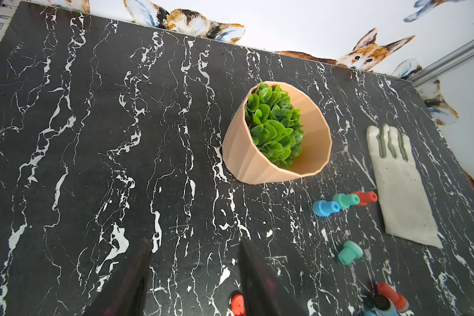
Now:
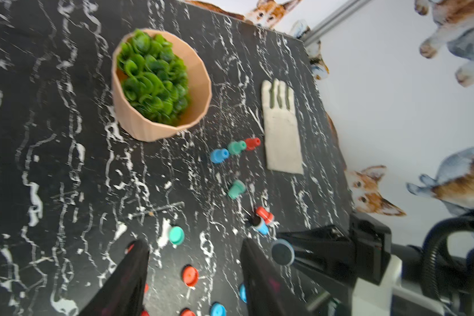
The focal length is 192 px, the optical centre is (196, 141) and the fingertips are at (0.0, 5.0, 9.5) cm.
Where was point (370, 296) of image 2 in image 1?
out of view
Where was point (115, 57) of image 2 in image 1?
[243, 106]
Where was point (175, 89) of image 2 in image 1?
[293, 136]
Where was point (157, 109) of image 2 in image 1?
[277, 154]
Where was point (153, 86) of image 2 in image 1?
[276, 132]
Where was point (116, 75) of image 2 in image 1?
[245, 123]
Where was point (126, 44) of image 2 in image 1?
[252, 94]
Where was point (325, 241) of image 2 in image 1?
out of view
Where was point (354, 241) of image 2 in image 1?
out of view
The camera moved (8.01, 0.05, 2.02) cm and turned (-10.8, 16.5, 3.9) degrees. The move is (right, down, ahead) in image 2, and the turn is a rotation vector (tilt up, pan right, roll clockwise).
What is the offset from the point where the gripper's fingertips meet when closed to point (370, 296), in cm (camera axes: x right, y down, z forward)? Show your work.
Same point in image 1: out of view, so can't triangulate
Depth by eye ≈ 13.8 cm
Right of the camera ≈ 12.6 cm
Down from the camera ≈ 10.5 cm
Offset = (right, down, depth) - fingertips = (12.6, 10.5, 13.8) - (0.0, 5.0, 9.5) = (12.6, 5.5, 4.3) cm
Would the fingertips close on that exact spot? no
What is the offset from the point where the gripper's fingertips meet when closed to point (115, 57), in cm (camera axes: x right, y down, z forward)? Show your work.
Same point in image 1: (243, 106)
Lens distortion: small
Corrected for the turn = (243, 106) rotated by (10.8, -16.5, -3.9) degrees = (184, 67)
Shift in x = 184 - 115 = 69 px
Pixels from centre = 184 - 196 = -12 px
Depth = (focal length * move right - pixels from centre * move ahead) / shift = (192 * 8.01 - (-12) * 2.02) / 69 = (1537.92 - (-24.24)) / 69 = 1562.16 / 69 = 22.6 cm
Right of the camera ≈ -9.6 cm
Down from the camera ≈ -9.3 cm
Offset = (right, down, depth) - fingertips = (-9.6, -9.3, 22.6) - (0.0, 5.0, 9.5) = (-9.6, -14.3, 13.1) cm
Would the fingertips close on that exact spot? no
